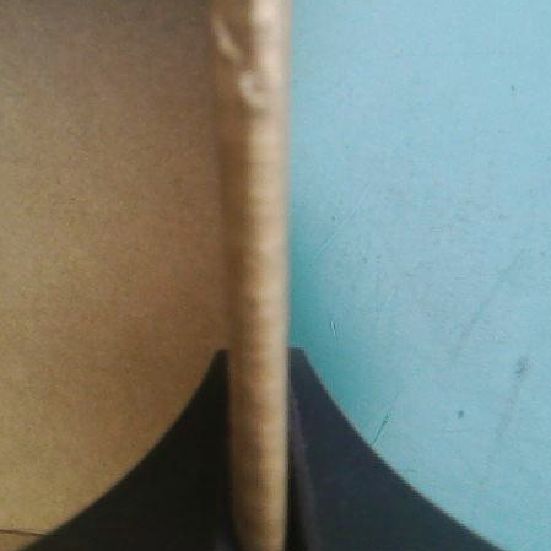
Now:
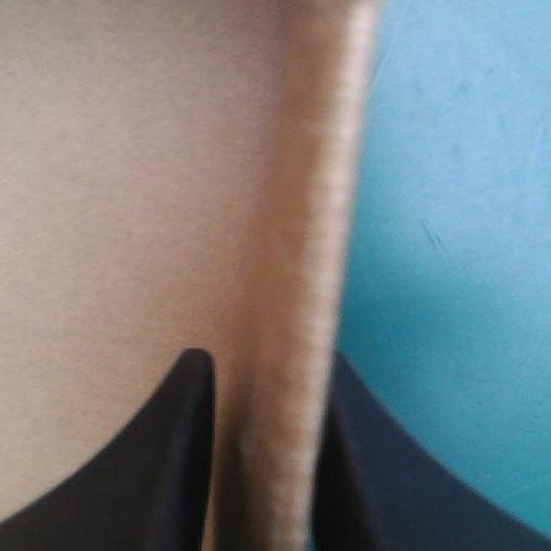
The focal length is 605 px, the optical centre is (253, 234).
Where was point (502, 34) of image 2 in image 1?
[392, 244]
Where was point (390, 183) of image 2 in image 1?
[325, 292]
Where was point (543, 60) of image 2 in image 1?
[406, 261]
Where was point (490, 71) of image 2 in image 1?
[382, 258]
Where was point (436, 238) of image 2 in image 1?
[337, 324]
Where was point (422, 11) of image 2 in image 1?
[361, 222]
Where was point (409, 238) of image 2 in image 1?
[325, 320]
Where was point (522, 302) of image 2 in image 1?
[367, 368]
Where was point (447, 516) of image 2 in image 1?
on the gripper
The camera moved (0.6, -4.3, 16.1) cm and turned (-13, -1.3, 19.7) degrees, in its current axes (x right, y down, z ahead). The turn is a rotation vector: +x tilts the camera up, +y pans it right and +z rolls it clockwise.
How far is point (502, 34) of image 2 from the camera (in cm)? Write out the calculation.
In image 1: (392, 244)
Lens distortion: small
Without the rotation = (392, 244) rotated by (13, 1.3, -19.7) degrees = (382, 55)
Disparity in x = 382 - 502 = -120 px
Pixels from centre = 382 - 253 = 129 px
Depth = (focal length · move right - pixels from centre · move ahead) / disparity = (605 · 0.6 - 129 · 16.1) / (-120) = (363 - 2076.9) / (-120) = -1713.9 / (-120) = 14.3 cm
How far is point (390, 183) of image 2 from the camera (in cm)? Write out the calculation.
In image 1: (325, 292)
Lens distortion: small
Without the rotation = (325, 292) rotated by (13, 1.3, -19.7) degrees = (331, 126)
Disparity in x = 331 - 390 = -59 px
Pixels from centre = 331 - 253 = 78 px
Depth = (focal length · move right - pixels from centre · move ahead) / disparity = (605 · 0.6 - 78 · 16.1) / (-59) = (363 - 1255.8) / (-59) = -892.8 / (-59) = 15.1 cm
